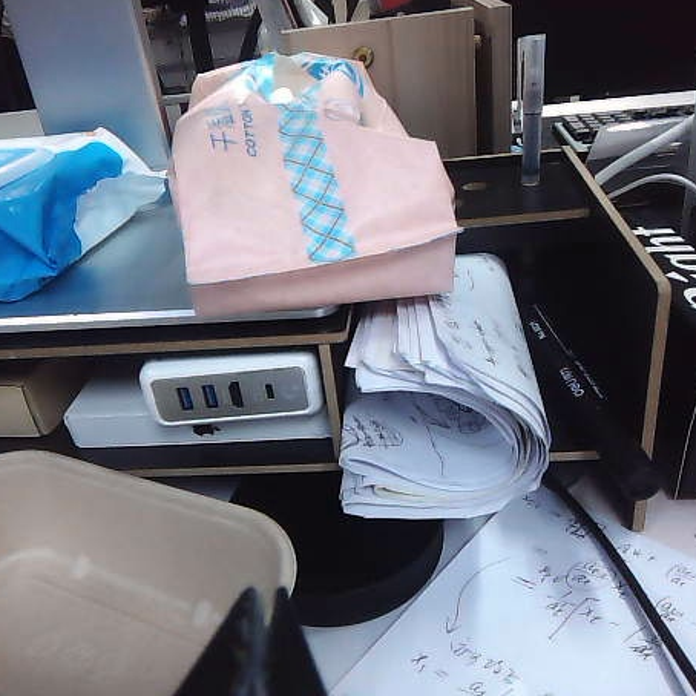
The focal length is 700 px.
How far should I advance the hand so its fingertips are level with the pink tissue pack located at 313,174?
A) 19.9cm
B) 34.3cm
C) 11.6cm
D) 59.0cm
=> A) 19.9cm
